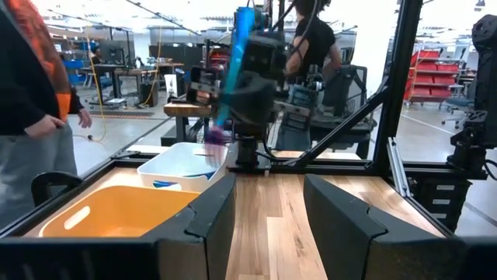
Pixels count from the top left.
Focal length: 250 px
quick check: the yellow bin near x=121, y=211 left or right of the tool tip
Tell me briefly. I'm going with left.
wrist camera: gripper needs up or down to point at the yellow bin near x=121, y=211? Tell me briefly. In the picture, down.
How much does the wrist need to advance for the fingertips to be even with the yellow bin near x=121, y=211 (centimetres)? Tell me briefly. Approx. 26.6 centimetres.
